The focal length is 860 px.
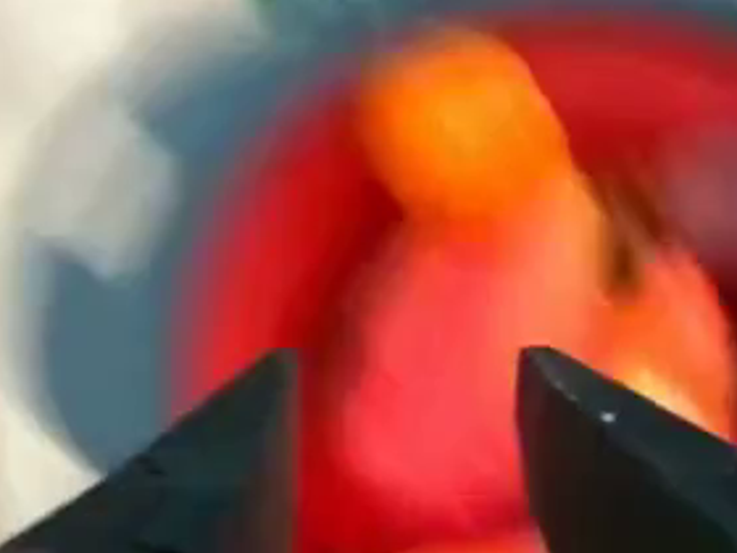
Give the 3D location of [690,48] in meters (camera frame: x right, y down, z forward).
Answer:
(0.079, -0.056, 0.210)

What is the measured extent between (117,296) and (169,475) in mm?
328

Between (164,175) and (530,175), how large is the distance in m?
0.272

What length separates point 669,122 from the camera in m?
0.211

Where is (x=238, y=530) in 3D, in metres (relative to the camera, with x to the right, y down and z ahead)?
(-0.011, 0.020, 0.069)

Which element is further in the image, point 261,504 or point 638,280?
point 638,280

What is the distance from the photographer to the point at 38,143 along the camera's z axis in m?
0.420

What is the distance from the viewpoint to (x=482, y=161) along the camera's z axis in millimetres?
179

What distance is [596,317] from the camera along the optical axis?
182 mm

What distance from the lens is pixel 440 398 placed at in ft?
0.566

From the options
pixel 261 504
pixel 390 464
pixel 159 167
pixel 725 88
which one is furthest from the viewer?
pixel 159 167

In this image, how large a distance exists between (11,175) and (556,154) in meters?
0.311

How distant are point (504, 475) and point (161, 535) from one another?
11.7 cm

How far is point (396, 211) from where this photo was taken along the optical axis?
0.198 metres

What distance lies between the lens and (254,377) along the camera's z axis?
94 millimetres

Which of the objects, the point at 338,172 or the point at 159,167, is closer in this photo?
the point at 338,172

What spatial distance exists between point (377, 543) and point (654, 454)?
0.339 ft

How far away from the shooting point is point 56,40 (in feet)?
1.490

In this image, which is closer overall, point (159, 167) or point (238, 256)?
point (238, 256)

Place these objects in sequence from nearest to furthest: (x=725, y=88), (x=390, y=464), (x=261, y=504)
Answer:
(x=261, y=504), (x=390, y=464), (x=725, y=88)

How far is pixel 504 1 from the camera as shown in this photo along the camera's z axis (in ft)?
0.660

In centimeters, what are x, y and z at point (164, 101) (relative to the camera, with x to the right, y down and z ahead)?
(-10.8, -9.3, 44.0)

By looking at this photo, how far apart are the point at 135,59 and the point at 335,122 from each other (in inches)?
11.83
